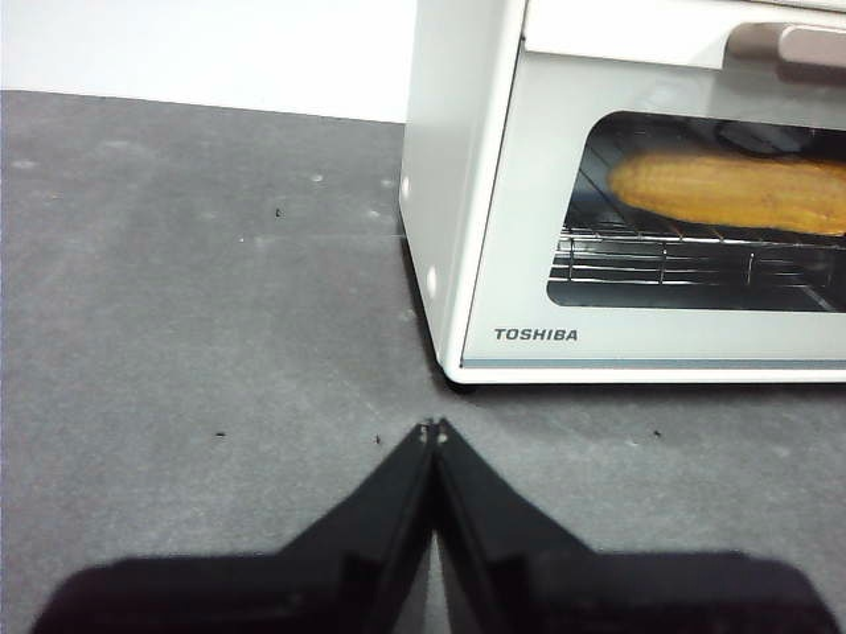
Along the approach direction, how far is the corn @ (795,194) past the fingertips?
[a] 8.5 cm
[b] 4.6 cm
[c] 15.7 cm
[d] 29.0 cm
c
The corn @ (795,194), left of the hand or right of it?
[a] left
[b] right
b
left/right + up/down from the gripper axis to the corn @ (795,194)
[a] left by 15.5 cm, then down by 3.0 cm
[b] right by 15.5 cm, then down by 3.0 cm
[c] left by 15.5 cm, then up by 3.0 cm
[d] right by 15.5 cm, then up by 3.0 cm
d
